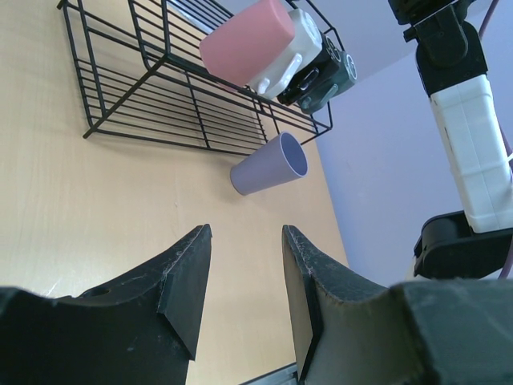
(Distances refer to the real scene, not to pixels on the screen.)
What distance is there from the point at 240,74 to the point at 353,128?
69.1cm

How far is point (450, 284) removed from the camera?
3.5 cm

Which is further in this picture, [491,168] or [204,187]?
[204,187]

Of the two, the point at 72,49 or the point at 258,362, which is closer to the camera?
the point at 72,49

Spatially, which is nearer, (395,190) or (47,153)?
(47,153)

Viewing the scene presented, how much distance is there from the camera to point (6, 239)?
11.09 inches

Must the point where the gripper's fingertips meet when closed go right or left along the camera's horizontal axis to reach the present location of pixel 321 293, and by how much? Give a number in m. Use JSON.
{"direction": "right", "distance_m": 0.020}

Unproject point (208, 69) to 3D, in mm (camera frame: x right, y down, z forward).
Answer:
(-63, -160, 392)

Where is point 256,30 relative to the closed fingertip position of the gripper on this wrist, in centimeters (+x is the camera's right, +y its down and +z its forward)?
(0.3, -20.6, 20.6)

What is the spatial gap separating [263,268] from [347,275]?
1.633 feet

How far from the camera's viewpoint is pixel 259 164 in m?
0.544

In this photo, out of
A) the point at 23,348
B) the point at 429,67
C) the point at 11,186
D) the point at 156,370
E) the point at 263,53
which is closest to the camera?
the point at 23,348

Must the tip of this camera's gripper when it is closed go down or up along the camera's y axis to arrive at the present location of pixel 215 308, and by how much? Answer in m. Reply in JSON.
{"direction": "down", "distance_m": 0.144}

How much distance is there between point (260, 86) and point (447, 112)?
9.40 inches

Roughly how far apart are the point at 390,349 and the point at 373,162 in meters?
0.967

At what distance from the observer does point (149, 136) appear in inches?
18.18

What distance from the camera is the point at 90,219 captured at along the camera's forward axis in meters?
0.350

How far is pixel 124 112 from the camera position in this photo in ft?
1.444

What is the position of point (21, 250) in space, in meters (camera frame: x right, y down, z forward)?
(-0.220, 0.050, 0.288)

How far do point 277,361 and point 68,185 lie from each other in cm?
41.1

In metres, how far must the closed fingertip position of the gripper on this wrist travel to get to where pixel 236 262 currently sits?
0.382

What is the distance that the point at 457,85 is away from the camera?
32.9 cm

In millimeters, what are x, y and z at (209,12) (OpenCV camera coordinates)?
(-116, -435, 734)

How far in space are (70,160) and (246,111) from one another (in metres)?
0.449

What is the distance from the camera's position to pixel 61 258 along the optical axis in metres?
0.312

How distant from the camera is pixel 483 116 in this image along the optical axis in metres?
0.334

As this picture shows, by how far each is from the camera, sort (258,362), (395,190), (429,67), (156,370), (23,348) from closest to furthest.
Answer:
(23,348)
(156,370)
(429,67)
(258,362)
(395,190)
